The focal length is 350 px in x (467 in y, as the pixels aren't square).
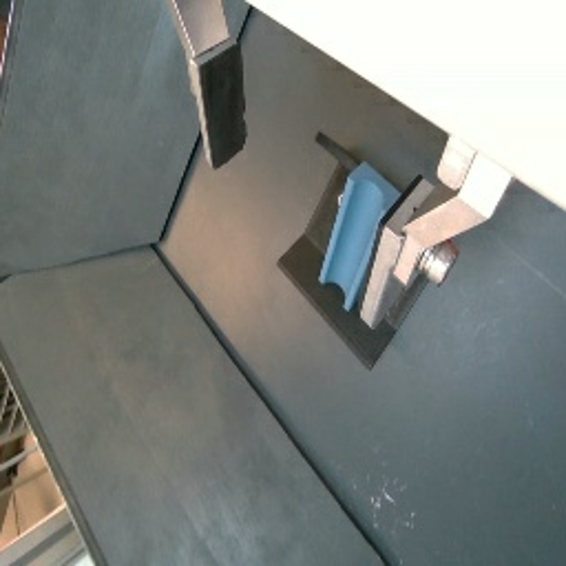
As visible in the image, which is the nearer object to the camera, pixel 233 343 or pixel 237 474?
pixel 237 474

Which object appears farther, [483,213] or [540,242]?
[540,242]

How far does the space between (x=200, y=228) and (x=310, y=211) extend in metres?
0.154

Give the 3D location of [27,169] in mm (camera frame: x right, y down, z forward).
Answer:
(-303, -104, 415)

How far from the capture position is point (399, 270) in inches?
4.64

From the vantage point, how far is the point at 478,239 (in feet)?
0.964

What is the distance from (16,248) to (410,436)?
0.509 m

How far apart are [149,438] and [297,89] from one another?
0.330m

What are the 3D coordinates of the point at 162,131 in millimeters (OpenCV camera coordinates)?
(-139, -138, 418)

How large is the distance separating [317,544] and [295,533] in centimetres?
2.4

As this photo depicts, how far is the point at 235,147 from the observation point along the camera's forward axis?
0.507 ft

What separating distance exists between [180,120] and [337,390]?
29.9cm

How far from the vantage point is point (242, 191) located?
408 mm

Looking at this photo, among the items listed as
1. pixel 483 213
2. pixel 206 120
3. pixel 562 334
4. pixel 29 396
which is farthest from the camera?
pixel 29 396

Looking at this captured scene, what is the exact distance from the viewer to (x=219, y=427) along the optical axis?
0.390m

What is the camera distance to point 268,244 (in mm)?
395

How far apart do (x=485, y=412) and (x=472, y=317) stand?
2.51 inches

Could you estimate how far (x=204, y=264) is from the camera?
44.3 cm

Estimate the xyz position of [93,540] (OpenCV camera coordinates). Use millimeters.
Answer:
(-188, 199, 351)

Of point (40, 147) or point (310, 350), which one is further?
point (40, 147)

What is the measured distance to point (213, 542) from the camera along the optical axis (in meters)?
0.347

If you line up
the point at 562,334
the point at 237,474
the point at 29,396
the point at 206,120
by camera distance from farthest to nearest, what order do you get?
the point at 29,396, the point at 237,474, the point at 562,334, the point at 206,120

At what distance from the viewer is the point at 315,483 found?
36.9 centimetres
